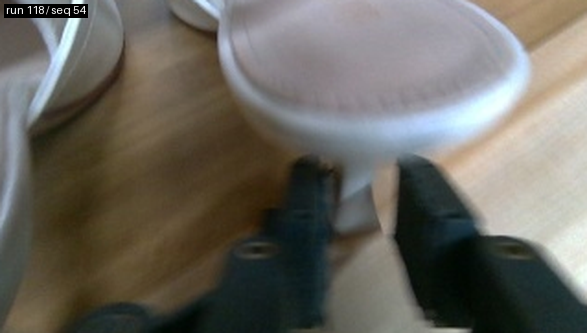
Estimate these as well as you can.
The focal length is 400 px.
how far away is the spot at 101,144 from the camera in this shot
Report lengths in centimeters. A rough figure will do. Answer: 15
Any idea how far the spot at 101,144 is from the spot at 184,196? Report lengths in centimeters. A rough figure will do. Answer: 4
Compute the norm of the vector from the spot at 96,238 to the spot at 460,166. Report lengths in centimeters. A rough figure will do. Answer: 12
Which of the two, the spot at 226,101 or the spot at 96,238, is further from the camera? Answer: spot at 226,101
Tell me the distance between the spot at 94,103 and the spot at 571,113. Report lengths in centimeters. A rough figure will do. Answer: 19
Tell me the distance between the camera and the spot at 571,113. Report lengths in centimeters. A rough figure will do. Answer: 15
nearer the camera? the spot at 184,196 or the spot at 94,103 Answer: spot at 184,196
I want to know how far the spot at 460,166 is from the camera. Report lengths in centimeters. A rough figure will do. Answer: 14
